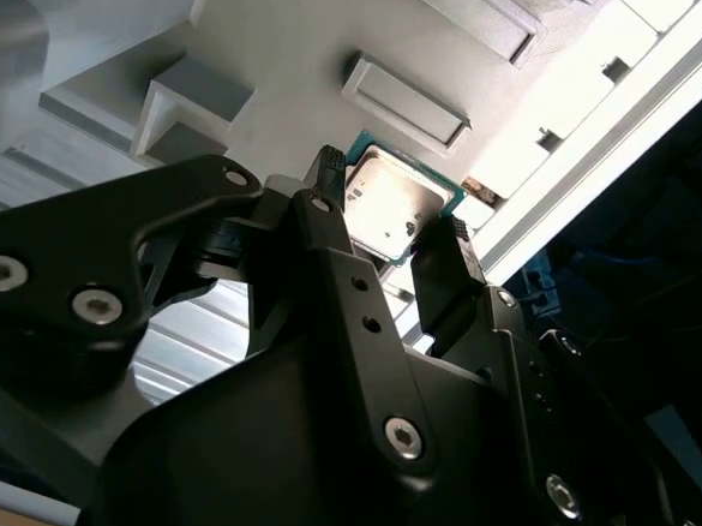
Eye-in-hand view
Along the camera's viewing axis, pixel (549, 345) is 12 cm out.
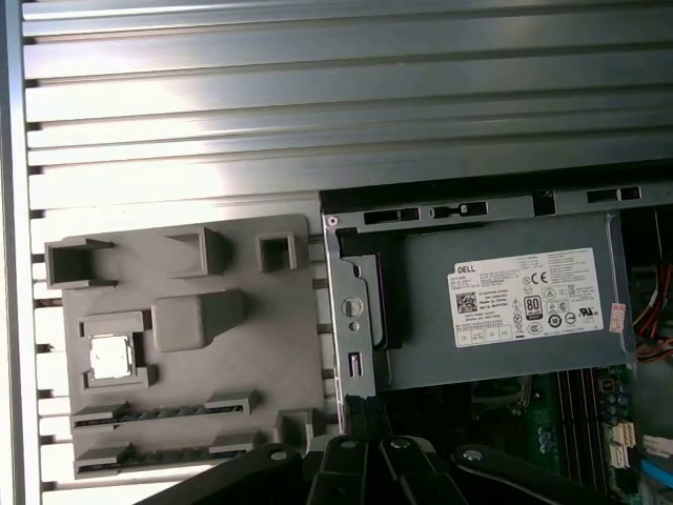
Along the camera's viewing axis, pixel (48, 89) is 37 cm out.
